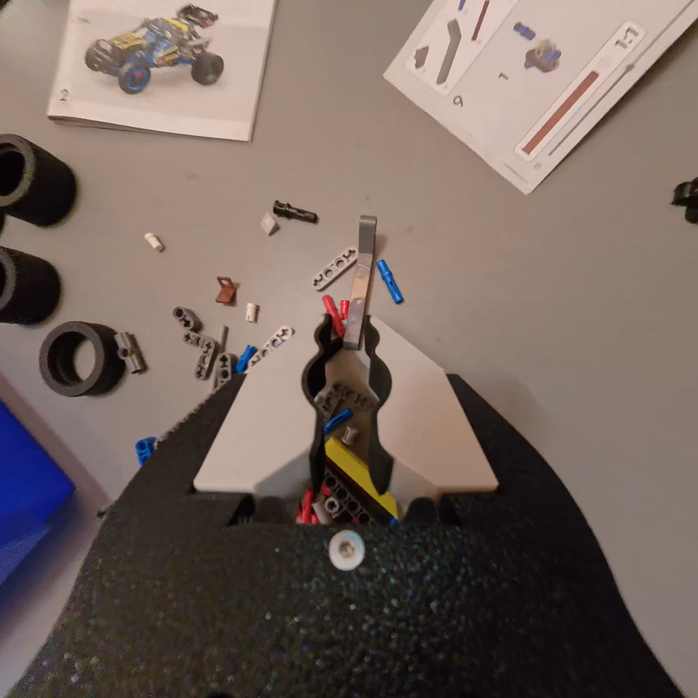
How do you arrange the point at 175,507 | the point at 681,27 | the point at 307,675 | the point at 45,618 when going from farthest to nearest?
the point at 45,618
the point at 681,27
the point at 175,507
the point at 307,675

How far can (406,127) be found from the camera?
0.160 m

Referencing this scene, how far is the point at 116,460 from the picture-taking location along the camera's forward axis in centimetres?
17.3

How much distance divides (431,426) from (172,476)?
63 millimetres

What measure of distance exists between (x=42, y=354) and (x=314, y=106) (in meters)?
0.209

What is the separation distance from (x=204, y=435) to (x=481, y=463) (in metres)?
0.068

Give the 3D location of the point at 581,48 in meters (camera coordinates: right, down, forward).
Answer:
(0.108, -0.139, 0.136)

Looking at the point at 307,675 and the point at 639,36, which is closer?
the point at 307,675

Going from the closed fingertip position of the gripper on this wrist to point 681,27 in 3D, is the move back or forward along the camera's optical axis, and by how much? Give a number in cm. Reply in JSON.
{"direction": "back", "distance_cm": 2.7}

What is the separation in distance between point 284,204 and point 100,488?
0.646 ft

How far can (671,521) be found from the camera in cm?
13.6

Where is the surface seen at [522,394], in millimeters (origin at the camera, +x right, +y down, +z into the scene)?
(87, 23, 147)

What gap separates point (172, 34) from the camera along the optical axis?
17.7 cm

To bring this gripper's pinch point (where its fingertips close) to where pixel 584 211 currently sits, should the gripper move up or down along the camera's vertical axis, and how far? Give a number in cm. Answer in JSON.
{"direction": "up", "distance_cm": 5.5}

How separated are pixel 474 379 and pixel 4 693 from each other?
0.331 metres

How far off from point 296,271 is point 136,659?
152 mm

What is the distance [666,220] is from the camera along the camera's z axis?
142 millimetres

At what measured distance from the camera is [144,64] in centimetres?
17.7

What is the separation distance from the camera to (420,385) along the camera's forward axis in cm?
9.2

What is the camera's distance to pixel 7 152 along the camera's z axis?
0.169m

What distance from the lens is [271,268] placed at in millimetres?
167

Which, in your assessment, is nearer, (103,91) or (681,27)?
(681,27)

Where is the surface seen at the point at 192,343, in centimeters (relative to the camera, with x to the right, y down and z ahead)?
(-8.8, -0.3, 16.5)

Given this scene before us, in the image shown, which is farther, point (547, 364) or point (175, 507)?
point (547, 364)

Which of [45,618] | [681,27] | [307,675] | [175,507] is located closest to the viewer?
[307,675]

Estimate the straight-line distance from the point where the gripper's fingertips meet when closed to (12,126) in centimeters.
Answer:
25.8

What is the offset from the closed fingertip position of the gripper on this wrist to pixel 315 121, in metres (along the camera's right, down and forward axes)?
(-0.019, -0.115, 0.014)
